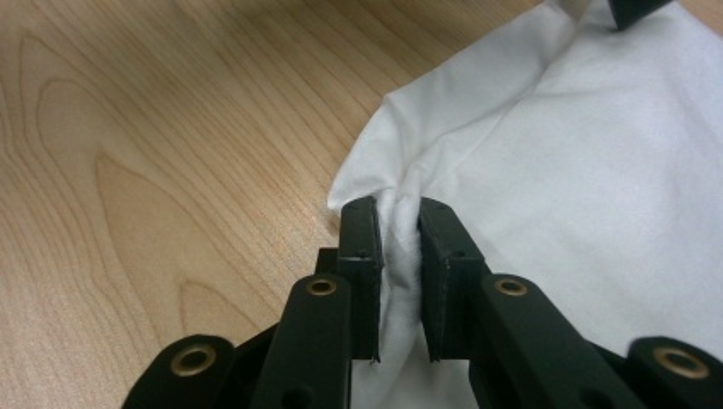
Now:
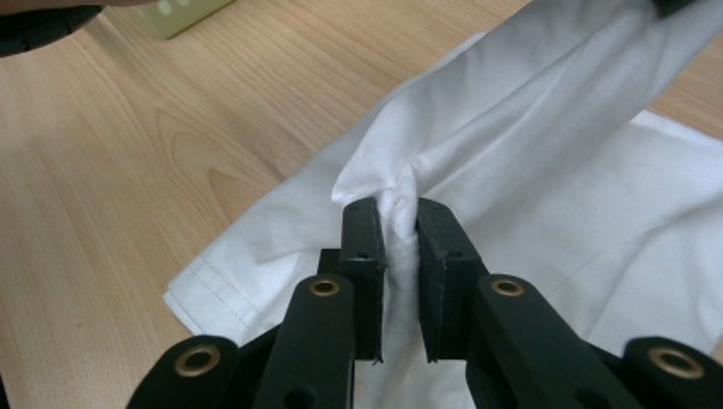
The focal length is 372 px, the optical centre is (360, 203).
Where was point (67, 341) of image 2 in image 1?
out of view
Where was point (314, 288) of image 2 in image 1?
on the gripper
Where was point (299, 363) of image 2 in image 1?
on the gripper
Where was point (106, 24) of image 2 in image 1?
out of view
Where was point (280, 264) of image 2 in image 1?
hidden
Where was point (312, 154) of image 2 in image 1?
[276, 151]
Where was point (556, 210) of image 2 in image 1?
[654, 308]
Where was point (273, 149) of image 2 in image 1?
[213, 132]
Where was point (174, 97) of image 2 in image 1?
[59, 16]
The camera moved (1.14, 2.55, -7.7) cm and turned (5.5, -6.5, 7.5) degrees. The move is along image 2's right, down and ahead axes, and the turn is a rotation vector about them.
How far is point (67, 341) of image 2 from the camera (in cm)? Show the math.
In image 1: out of view, so can't triangulate
Depth by eye ≈ 17.2 cm
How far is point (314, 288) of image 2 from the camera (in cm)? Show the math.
In image 1: it moves with the camera, so can't triangulate
Depth by eye ≈ 7.0 cm
